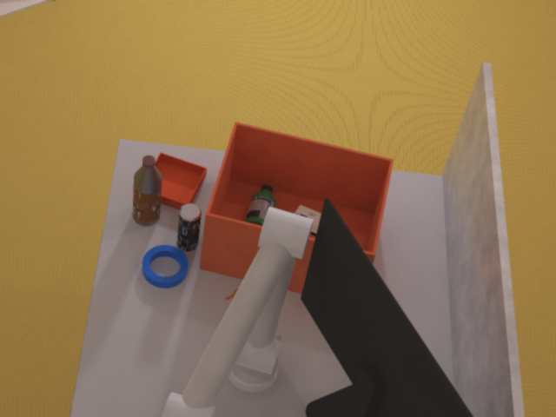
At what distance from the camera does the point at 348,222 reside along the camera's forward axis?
115.13 inches

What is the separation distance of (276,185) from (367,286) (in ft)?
2.404

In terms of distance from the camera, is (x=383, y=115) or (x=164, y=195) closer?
(x=164, y=195)

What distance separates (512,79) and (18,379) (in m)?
2.139

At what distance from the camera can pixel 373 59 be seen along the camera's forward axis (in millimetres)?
4246

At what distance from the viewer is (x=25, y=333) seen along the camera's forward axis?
11.035 feet

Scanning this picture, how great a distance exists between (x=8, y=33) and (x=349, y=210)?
5.752ft

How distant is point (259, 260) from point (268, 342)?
236 mm

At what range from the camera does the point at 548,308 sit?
11.954 feet

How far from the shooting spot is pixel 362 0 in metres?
4.440

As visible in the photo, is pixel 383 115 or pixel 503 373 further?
pixel 383 115

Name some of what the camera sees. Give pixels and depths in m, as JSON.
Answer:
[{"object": "tray", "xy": [179, 180], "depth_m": 2.943}]

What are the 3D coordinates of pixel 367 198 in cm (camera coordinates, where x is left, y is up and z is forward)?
(-22.9, 2.5, 290.7)

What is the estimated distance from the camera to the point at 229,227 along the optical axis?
2630 millimetres

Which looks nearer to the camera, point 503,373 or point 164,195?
point 503,373

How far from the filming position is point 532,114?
4170 millimetres

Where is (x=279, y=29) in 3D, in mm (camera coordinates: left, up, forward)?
(-5, 671, 4282)

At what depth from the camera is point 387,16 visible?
439.8 centimetres
